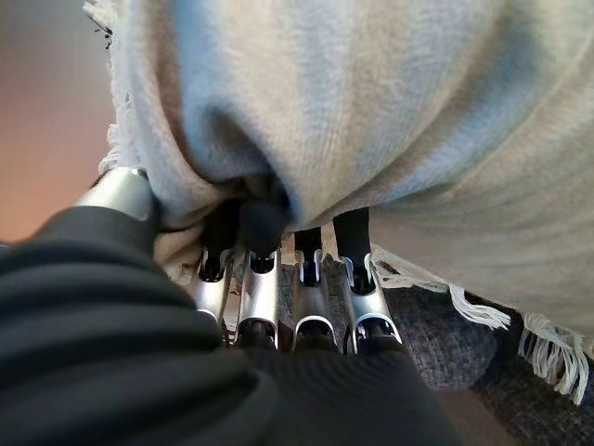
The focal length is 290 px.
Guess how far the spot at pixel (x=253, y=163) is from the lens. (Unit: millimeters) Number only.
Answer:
74
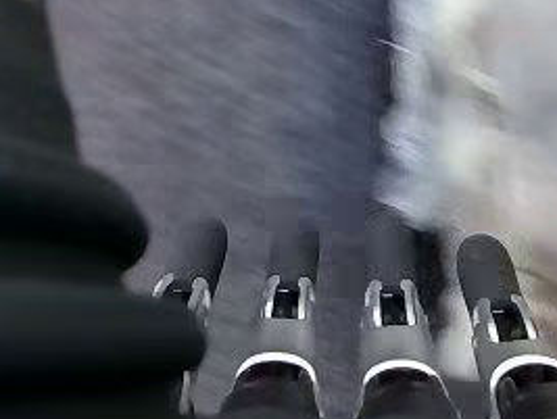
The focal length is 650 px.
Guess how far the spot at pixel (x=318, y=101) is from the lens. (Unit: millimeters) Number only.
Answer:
254
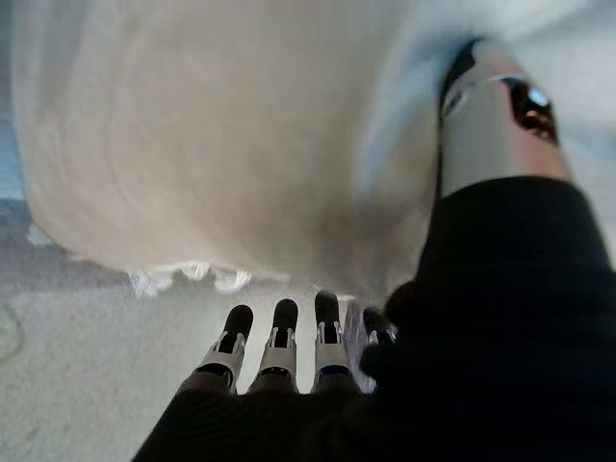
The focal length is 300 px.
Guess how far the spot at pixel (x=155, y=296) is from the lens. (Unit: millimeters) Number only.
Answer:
286
